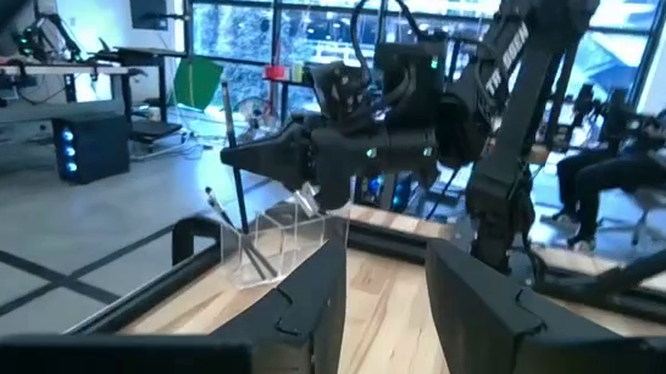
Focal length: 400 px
(1) Distance of the surface at 6,225 from the lens? Use cm. Just the number.
Solution: 236.6
(2) Order the surface at 399,221 and the surface at 633,188 by distance to the camera: which is closest?
Solution: surface at 399,221
(3) Does the surface at 503,94 lie beyond 27 cm of the camera? (Y/N)
Solution: Y
